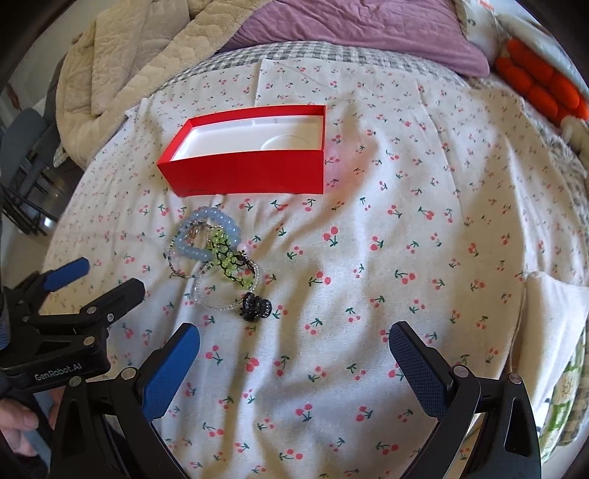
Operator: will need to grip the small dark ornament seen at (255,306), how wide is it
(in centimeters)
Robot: 2.4 centimeters
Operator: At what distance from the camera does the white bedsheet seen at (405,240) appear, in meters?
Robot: 0.195 meters
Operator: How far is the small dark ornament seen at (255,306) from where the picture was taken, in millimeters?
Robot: 178 millimeters
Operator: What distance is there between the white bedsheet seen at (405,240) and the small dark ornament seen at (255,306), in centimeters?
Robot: 14.7 centimeters
